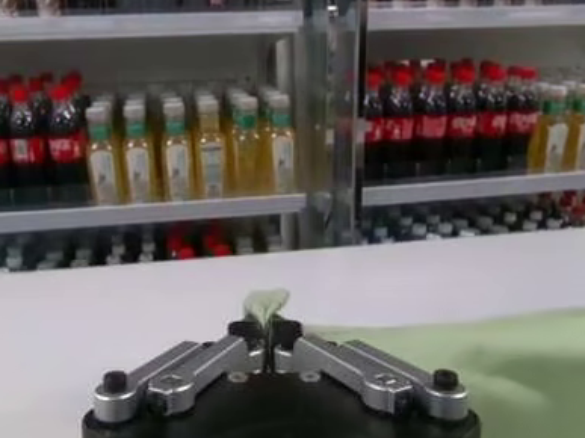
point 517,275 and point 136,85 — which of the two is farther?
point 136,85

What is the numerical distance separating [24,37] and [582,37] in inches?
57.90

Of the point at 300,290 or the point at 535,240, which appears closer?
the point at 300,290

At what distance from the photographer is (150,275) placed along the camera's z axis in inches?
19.21

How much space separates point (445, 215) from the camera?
1.329 meters

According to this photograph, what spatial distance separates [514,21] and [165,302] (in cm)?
96.4

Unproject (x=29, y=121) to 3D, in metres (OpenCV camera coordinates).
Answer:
(-0.495, -0.183, 0.882)

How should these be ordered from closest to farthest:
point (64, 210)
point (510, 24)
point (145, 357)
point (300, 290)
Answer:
point (145, 357) < point (300, 290) < point (64, 210) < point (510, 24)

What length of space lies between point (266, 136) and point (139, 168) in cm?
26.3

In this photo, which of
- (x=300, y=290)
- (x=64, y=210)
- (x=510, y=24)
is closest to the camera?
(x=300, y=290)

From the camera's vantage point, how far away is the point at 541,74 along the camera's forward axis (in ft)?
4.426

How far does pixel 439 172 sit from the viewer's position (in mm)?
1127

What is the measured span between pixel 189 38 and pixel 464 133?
68.3 centimetres

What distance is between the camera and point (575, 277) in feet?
1.694

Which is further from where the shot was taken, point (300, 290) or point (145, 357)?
point (300, 290)

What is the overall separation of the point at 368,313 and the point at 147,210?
2.063 feet

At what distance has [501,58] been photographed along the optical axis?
1.450 m

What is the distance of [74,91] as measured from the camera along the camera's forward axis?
96.7cm

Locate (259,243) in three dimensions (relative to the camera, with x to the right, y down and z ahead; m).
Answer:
(-0.083, 0.059, 1.193)

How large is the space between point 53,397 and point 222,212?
2.256 ft

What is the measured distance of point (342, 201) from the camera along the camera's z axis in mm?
947

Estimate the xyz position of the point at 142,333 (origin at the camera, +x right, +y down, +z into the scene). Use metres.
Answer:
(-0.121, 0.092, 0.393)

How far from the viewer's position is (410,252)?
559mm
